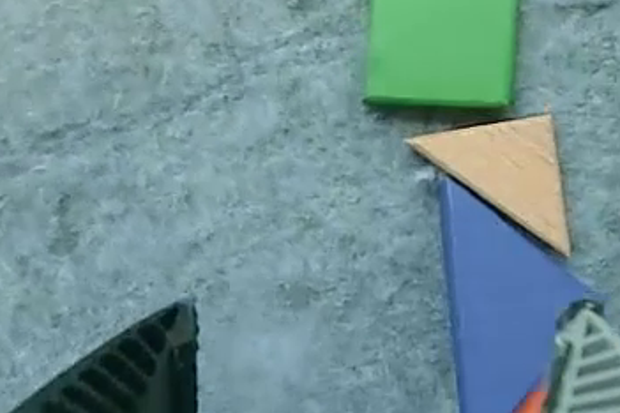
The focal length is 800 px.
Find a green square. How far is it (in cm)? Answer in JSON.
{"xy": [442, 13], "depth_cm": 19.0}
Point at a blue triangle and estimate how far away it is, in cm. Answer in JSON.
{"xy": [513, 290], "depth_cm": 18.8}
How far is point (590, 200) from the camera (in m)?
0.19
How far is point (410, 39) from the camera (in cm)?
19.1
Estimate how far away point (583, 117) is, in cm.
19.3
